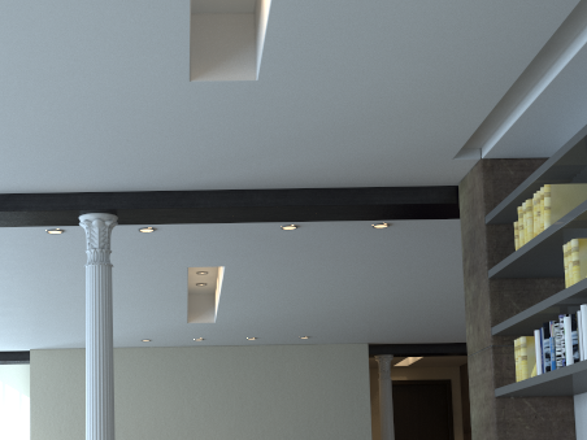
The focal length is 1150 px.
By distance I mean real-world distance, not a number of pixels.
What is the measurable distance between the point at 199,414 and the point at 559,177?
8.78 m

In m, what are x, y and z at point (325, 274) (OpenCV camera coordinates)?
(0.25, 0.44, 9.31)

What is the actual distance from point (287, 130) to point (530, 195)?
1.18 m

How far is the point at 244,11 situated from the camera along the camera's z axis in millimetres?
4958

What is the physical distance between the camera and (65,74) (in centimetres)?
473

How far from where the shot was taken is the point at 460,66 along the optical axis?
488cm

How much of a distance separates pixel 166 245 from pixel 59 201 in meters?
1.61

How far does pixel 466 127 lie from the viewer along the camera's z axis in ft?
18.7

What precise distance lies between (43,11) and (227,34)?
1.03 metres

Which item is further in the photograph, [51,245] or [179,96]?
[51,245]

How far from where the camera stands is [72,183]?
634 cm

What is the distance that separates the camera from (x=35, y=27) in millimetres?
4252

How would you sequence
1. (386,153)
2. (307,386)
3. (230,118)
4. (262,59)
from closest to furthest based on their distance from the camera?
(262,59), (230,118), (386,153), (307,386)

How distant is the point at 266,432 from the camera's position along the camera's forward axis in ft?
44.0

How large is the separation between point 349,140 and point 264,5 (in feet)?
4.85

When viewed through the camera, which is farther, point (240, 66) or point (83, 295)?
point (83, 295)

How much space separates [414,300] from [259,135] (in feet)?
17.7

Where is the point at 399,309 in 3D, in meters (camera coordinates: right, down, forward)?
(1.02, 0.87, 11.27)

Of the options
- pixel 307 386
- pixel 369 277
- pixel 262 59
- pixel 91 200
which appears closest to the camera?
pixel 262 59

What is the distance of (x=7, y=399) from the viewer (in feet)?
62.2

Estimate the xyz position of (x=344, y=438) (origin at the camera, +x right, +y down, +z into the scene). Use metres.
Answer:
(0.61, 2.56, 13.48)

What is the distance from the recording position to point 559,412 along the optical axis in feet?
19.5

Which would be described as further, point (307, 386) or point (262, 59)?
point (307, 386)
